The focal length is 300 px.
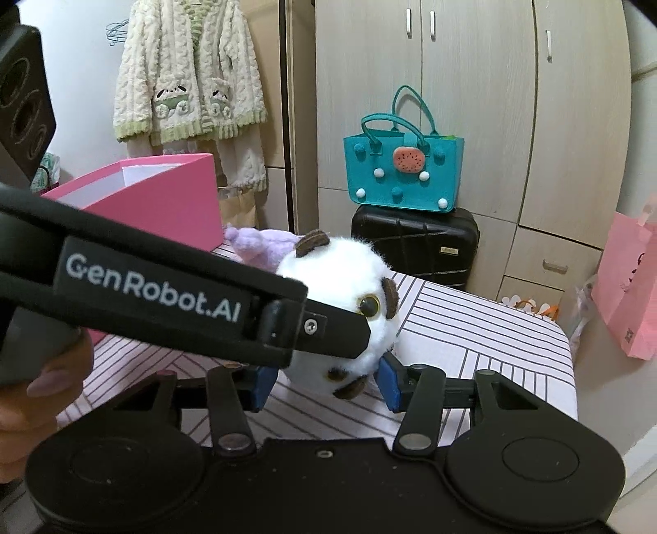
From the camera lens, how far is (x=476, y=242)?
0.724 meters

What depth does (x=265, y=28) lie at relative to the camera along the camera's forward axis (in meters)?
0.872

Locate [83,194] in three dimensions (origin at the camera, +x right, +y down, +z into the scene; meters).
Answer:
(-0.336, -0.128, 0.317)

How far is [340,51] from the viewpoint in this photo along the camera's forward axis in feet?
2.517

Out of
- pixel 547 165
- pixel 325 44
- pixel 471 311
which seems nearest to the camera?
pixel 471 311

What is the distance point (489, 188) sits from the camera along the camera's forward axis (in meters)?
0.808

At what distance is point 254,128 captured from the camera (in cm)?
109.9

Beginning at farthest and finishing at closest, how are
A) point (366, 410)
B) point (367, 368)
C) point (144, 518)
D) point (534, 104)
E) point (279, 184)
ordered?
point (279, 184) > point (534, 104) > point (366, 410) > point (367, 368) > point (144, 518)

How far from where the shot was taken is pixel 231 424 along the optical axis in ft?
0.205

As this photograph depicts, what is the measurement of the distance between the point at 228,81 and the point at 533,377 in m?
1.212

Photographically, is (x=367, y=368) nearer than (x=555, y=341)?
Yes

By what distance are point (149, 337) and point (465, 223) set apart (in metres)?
0.829

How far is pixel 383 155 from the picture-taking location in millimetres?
735

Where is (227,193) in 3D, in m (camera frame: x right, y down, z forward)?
(-0.391, -0.377, 1.168)

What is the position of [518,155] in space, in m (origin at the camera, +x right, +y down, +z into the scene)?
(0.577, -0.386, 0.712)

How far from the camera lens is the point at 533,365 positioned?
190 millimetres

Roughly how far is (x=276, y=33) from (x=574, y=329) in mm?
1494

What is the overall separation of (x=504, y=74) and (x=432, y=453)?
0.978 meters

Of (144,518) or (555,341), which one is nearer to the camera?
(144,518)

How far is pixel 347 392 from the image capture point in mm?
136

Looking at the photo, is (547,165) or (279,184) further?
(279,184)

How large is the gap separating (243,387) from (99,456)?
0.058 m

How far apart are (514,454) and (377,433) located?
12.3 centimetres
